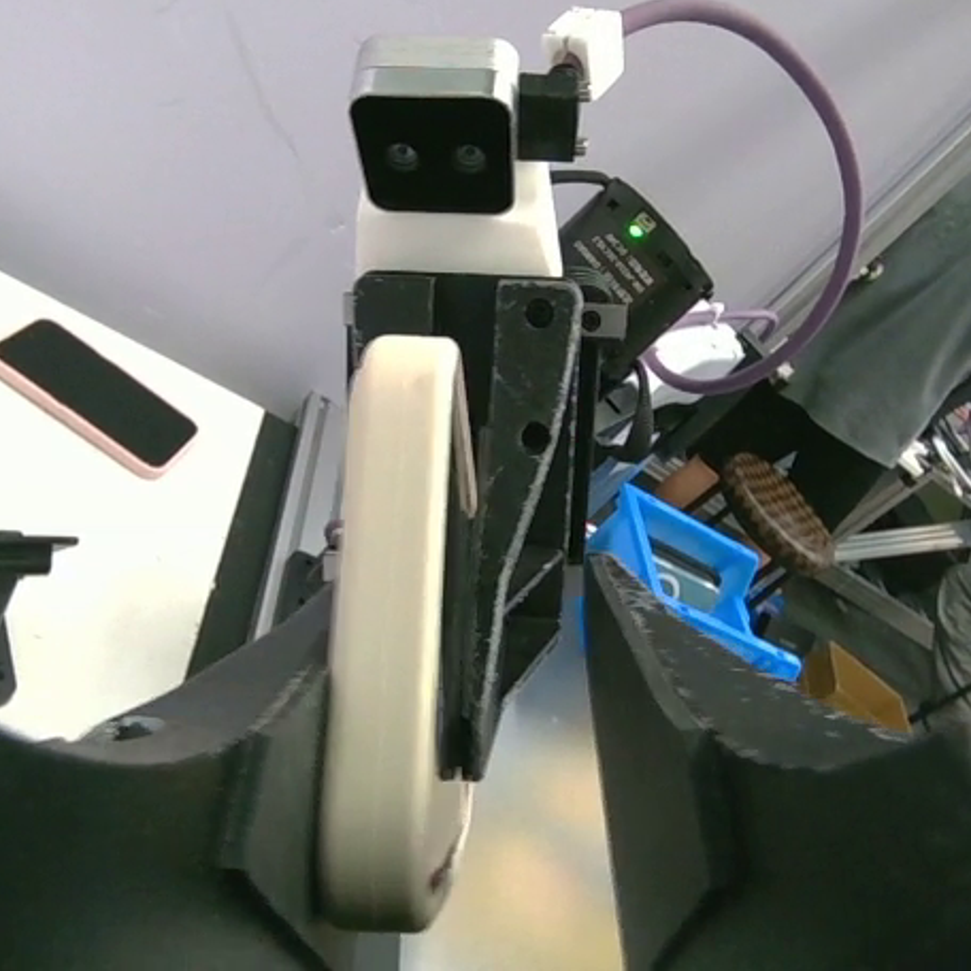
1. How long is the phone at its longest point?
148 millimetres
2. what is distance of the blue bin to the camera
870 millimetres
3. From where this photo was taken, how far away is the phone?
613 millimetres
